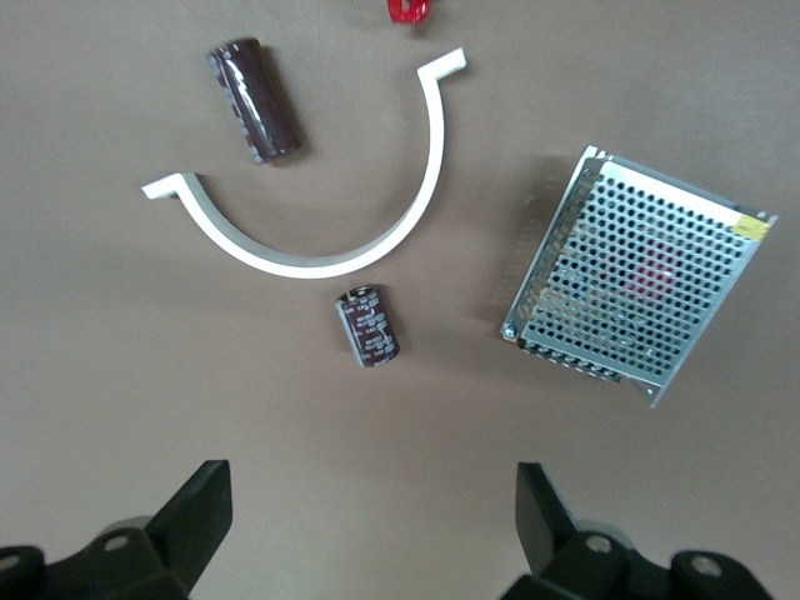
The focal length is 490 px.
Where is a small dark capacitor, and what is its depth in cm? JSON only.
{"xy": [370, 328], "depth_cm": 31.0}
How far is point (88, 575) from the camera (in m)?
0.096
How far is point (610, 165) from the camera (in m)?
0.253
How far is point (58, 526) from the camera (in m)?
0.409
